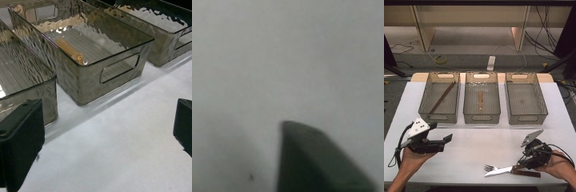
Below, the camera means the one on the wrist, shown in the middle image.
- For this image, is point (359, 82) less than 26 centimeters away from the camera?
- yes
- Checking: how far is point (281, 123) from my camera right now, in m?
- 0.10 meters
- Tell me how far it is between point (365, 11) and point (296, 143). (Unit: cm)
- 7 centimeters
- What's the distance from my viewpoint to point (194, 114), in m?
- 0.13 meters
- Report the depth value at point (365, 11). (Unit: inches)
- 6 inches
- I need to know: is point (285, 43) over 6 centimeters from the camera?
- yes
